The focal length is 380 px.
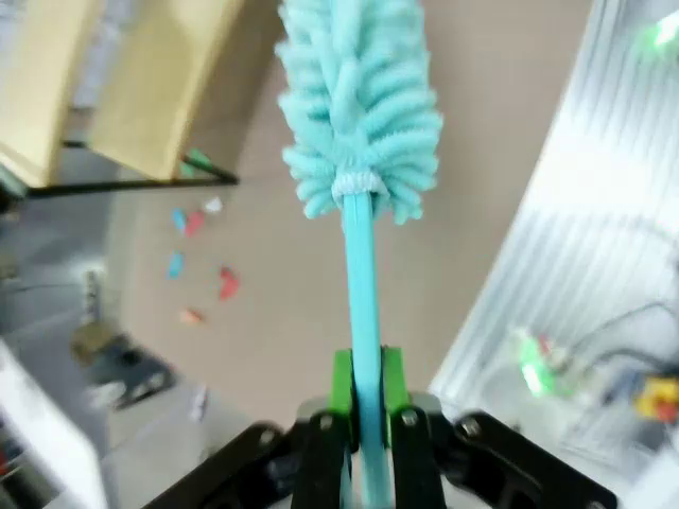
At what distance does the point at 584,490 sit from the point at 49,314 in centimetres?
331.2

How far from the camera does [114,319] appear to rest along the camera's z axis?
2075 millimetres

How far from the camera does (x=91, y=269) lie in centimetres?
207.2

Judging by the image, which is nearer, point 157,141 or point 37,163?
point 37,163

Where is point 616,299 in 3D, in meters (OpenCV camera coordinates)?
(0.482, 0.068, 0.560)

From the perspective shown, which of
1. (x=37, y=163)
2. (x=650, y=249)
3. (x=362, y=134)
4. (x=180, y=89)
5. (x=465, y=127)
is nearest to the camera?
(x=362, y=134)

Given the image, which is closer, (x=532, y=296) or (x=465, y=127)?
(x=465, y=127)

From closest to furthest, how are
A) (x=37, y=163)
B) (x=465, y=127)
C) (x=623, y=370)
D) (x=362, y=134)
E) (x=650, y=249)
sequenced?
1. (x=362, y=134)
2. (x=37, y=163)
3. (x=465, y=127)
4. (x=650, y=249)
5. (x=623, y=370)

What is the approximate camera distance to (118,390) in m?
1.51

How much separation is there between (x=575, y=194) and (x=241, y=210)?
0.55 meters

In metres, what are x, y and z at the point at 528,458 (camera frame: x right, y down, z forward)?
(0.046, 0.049, 0.080)

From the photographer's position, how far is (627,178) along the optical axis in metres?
0.52

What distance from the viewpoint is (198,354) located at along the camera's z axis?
2.208 ft

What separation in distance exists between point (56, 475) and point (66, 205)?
1.71 m

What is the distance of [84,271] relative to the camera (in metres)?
2.11

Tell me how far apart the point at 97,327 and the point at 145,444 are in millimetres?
913

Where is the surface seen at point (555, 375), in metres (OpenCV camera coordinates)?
(0.366, 0.199, 0.578)

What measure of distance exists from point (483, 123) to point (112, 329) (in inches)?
93.85

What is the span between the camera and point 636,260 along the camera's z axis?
53.9 centimetres

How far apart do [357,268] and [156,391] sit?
2.17 metres

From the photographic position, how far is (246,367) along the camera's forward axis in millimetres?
643

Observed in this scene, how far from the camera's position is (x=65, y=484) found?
3.851 ft

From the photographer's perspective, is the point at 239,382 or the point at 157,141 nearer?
the point at 157,141
